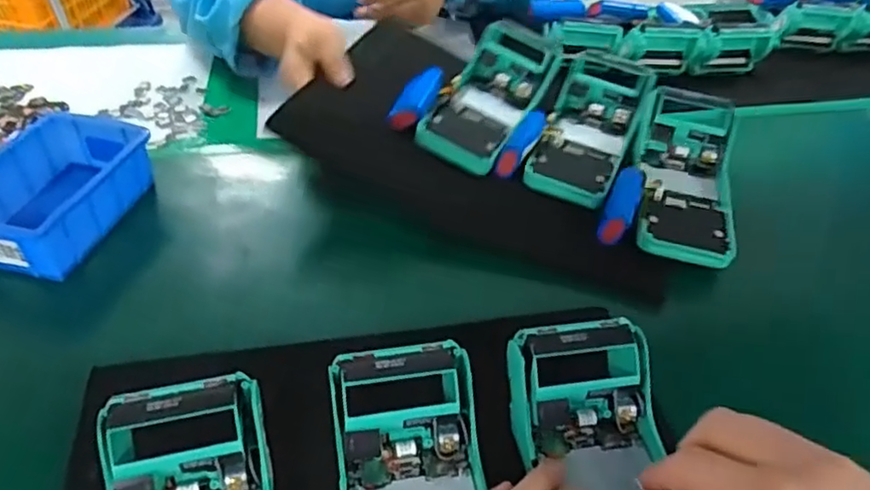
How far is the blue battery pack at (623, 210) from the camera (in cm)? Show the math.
Endpoints: (636, 167), (606, 244)
Physical span ~ 6.8 cm
Apparent span = sqrt((636 - 606)**2 + (244 - 167)**2) = 83 px
Focal length ~ 640 px
Depth = focal length * physical span / apparent span = 640 * 6.8 / 83 = 52.4 cm
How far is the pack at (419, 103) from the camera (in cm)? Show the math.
Endpoints: (439, 67), (397, 131)
Physical span ~ 6.7 cm
Apparent span = sqrt((439 - 397)**2 + (131 - 67)**2) = 77 px
Depth = focal length * physical span / apparent span = 640 * 6.7 / 77 = 55.7 cm
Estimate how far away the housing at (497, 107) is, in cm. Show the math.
Endpoints: (535, 32), (444, 160)
Physical span ~ 14.5 cm
Apparent span = sqrt((535 - 444)**2 + (160 - 32)**2) = 157 px
Depth = focal length * physical span / apparent span = 640 * 14.5 / 157 = 59.1 cm
